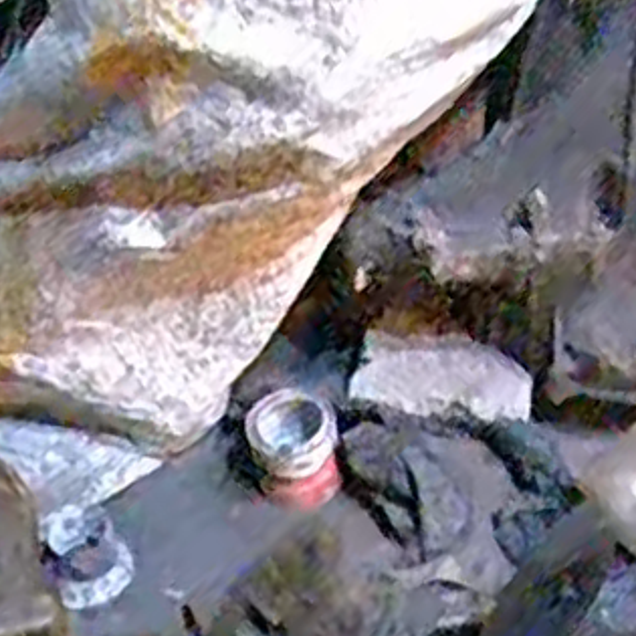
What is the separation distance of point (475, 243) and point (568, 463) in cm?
20.9

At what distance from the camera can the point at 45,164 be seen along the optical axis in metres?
0.879

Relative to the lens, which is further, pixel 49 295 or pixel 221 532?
pixel 221 532

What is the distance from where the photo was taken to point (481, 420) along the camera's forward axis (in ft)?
3.401

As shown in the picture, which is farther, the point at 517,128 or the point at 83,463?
the point at 83,463

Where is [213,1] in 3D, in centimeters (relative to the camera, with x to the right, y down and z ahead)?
(-6.3, -19.3, 71.7)

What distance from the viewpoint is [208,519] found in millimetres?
1033

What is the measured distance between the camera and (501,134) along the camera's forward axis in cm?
94.1

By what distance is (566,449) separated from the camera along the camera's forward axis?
3.305ft

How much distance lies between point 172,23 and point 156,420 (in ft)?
1.305

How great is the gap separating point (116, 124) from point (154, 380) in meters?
0.255

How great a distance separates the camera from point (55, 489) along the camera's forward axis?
1.027m

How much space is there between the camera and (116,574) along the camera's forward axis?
38.62 inches

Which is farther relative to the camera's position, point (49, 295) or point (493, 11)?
point (49, 295)

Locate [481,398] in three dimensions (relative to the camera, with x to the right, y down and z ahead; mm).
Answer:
(146, 72, 1042)

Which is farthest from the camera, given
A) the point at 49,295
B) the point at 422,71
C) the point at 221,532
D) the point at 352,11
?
the point at 221,532

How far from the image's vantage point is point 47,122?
0.861 metres

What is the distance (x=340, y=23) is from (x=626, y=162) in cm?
32.9

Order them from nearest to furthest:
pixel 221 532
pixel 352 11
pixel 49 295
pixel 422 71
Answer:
pixel 352 11, pixel 422 71, pixel 49 295, pixel 221 532

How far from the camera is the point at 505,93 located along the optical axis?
3.044ft

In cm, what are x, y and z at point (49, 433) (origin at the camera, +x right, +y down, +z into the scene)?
(-22.4, 9.6, 103.6)

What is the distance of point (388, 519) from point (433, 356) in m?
0.158

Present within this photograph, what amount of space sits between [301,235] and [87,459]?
27.2 centimetres
